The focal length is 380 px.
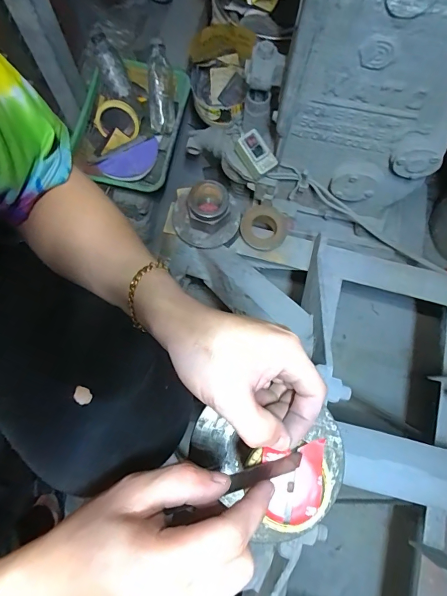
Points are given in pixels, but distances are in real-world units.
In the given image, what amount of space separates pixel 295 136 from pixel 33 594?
0.663 m

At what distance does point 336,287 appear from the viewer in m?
0.712

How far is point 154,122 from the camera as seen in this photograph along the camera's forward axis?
32.46 inches

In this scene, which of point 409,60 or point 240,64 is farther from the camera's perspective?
point 240,64

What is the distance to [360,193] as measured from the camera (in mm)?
716

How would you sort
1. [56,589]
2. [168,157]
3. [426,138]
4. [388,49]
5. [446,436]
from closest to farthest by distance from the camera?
[56,589]
[388,49]
[426,138]
[446,436]
[168,157]

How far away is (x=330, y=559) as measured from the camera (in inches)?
32.28

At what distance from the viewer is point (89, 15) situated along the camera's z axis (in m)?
1.102

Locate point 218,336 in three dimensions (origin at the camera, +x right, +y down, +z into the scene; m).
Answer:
(-0.003, 0.024, 0.237)

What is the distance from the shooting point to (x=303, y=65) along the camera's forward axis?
1.707 ft

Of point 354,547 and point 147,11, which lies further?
point 147,11

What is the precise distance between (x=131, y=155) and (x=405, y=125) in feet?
1.767

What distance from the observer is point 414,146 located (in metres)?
0.602

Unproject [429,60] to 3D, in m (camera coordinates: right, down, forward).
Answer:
(0.262, -0.301, 0.480)

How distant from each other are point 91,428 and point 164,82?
789 mm

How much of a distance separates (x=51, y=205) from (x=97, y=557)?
25.9 centimetres

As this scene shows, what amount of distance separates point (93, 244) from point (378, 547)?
93.3cm

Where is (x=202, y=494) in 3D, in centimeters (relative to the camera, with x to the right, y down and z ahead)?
(-1.2, 11.3, 21.4)

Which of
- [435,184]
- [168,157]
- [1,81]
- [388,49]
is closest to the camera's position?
[1,81]

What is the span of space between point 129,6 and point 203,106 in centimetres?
63.3

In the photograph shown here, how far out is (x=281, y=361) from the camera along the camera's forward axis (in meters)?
0.235

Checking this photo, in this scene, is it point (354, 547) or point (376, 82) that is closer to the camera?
point (376, 82)

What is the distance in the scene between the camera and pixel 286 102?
590mm
